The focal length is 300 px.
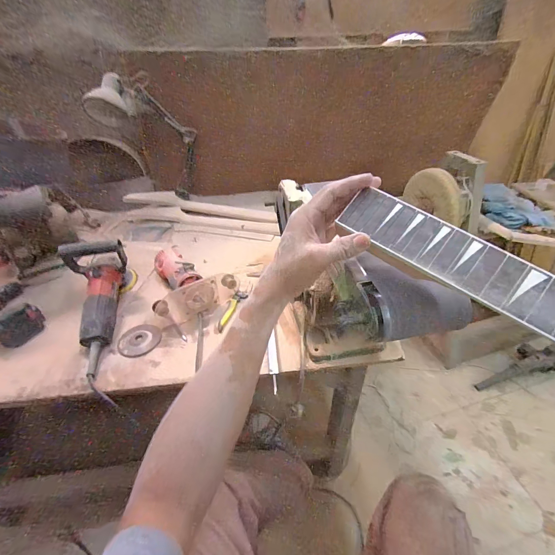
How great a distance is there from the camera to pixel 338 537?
2.808 ft

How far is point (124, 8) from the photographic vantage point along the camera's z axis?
942 millimetres

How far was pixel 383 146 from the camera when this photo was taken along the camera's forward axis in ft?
4.079

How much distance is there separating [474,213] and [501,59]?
528mm

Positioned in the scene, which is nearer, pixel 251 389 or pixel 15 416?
pixel 251 389

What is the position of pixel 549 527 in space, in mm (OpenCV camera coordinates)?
(831, 763, 925)

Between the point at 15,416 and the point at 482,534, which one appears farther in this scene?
the point at 482,534

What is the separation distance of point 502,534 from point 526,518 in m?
0.091

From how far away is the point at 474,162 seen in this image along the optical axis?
1.035 metres

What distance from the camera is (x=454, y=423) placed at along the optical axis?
3.861 feet

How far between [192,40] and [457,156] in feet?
3.264

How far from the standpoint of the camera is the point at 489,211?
45.61 inches

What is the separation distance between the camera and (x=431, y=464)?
3.734ft

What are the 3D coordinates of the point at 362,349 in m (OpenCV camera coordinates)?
(0.172, 0.145, 0.613)

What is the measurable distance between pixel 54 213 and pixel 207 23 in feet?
2.623

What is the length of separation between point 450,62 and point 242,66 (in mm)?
727

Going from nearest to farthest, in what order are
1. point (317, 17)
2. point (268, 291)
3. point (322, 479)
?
point (268, 291) → point (322, 479) → point (317, 17)

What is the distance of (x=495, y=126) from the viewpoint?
152.3 centimetres

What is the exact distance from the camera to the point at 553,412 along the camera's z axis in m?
1.233

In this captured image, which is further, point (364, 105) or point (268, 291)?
point (364, 105)

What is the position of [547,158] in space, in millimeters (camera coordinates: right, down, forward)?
(1319, -581, 1478)

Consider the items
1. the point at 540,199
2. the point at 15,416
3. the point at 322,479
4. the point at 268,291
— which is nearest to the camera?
the point at 268,291

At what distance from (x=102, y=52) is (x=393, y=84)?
100.1cm
